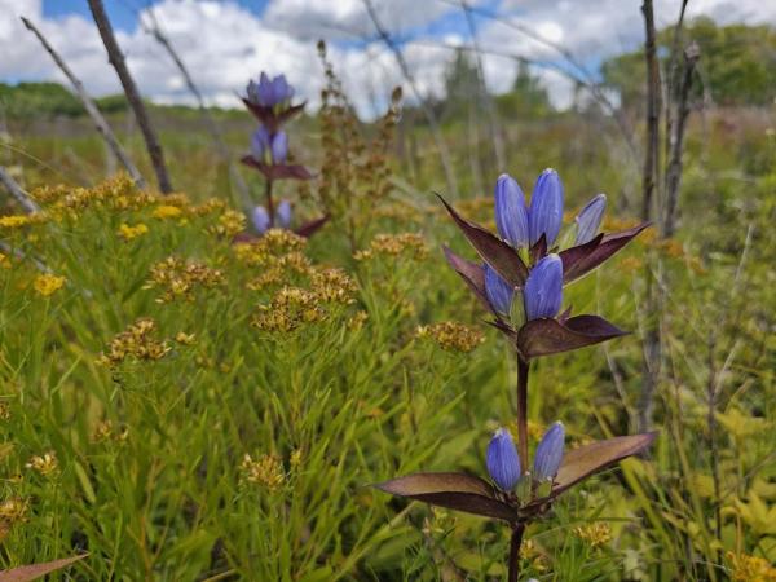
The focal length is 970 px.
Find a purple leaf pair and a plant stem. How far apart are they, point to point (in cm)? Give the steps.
Purple leaf pair: at (502, 502), depth ≈ 44.1 cm
Plant stem: at (523, 413), depth ≈ 44.5 cm
Gap in the image plane ≈ 4.1 cm
Depth gap = 44.5 - 44.1 = 0.4 cm
Total distance = √(gap in the image plane² + depth gap²) = √(4.1² + 0.4²) = 4.1 cm
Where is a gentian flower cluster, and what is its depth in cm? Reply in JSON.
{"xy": [274, 151], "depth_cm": 86.2}
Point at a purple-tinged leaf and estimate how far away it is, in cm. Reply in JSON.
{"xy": [452, 493], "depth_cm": 43.1}
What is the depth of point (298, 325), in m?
0.497
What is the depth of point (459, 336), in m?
0.551
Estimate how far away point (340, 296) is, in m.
0.531
